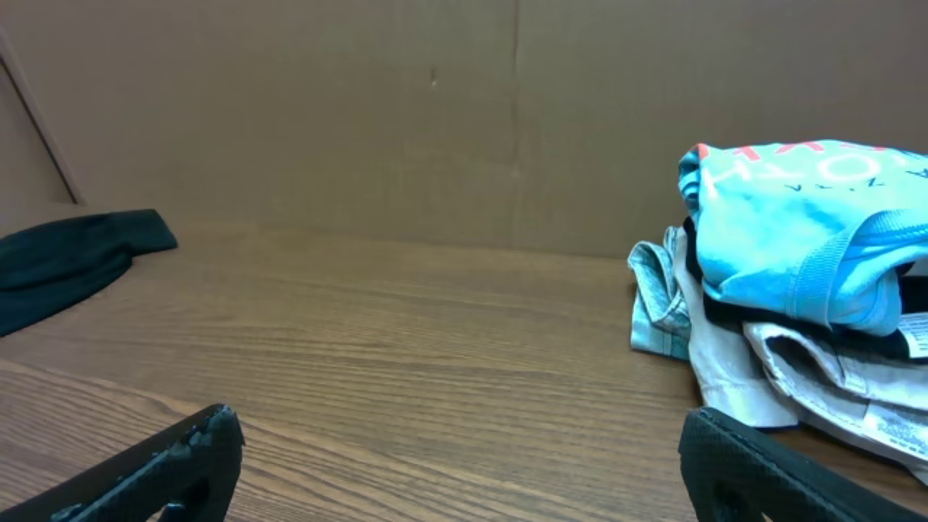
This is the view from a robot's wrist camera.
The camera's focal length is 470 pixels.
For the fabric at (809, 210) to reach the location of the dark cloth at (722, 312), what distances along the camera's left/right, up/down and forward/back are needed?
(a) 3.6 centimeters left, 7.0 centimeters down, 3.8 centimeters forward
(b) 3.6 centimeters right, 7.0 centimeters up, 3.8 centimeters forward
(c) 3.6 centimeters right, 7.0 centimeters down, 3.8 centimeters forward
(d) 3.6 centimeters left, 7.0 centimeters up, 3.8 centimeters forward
(a) 3.6 centimeters left, 7.0 centimeters down, 3.8 centimeters forward
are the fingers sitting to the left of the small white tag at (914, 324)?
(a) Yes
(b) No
(a) Yes
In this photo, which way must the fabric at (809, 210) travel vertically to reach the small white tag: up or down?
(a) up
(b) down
(b) down
